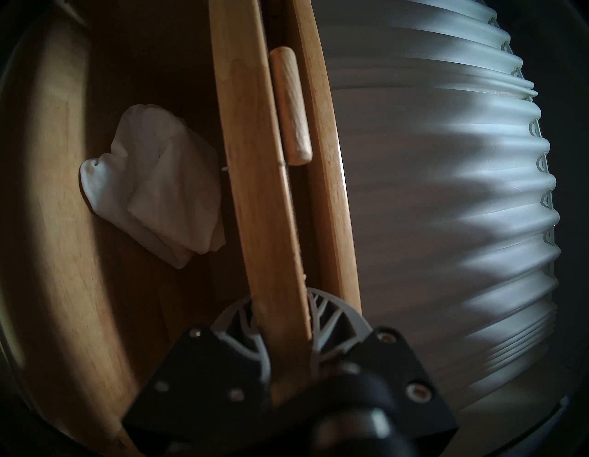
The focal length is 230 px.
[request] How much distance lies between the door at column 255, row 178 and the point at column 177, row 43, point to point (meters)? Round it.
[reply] My estimate is 0.27 m.
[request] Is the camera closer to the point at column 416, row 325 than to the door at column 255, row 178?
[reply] No
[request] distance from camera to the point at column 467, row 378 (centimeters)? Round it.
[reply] Around 106 cm.
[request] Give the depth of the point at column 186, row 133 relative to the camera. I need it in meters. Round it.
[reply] That's 0.23 m.
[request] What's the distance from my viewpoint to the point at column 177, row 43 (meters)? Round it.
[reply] About 0.22 m.
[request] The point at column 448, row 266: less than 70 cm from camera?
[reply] No
